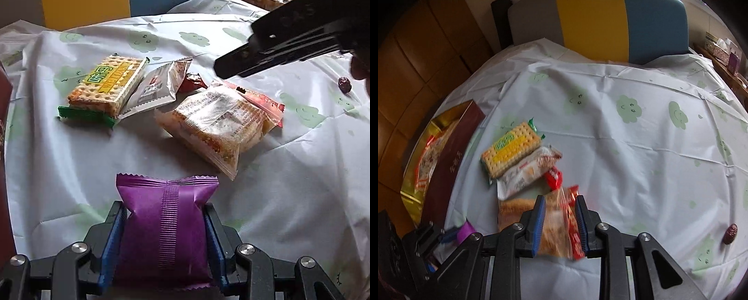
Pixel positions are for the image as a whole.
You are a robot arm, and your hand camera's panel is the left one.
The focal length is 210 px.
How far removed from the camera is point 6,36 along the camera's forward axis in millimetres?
336

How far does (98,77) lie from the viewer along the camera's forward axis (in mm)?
180

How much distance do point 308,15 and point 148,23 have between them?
1.157ft

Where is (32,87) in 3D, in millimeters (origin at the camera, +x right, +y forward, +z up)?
(-172, 189, 74)

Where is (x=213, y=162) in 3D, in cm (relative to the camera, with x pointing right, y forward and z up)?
(1.9, 14.1, -0.8)

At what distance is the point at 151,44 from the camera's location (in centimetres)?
27.8

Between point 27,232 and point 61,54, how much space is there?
24.1 cm

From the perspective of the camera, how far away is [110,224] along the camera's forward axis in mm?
85

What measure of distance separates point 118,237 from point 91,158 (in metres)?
0.077

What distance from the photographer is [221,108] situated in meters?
0.158

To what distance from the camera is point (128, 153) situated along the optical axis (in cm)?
14.9

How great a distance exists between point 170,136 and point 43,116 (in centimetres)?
11.5

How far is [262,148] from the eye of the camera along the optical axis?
0.167 metres

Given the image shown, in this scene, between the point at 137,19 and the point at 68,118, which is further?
the point at 137,19

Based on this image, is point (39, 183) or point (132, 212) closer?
point (132, 212)

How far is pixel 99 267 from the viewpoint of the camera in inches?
2.46

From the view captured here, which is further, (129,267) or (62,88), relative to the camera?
(62,88)
